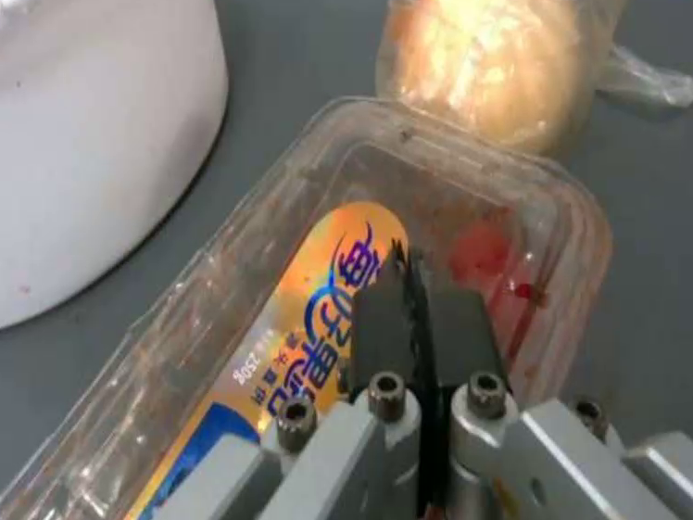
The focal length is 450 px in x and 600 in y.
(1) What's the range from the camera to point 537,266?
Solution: 147 mm
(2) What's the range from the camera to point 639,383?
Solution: 128 mm
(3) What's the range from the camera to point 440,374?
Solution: 95 mm
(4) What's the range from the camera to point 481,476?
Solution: 87 mm
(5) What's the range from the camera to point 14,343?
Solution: 194 mm
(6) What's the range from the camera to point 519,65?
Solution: 164 mm
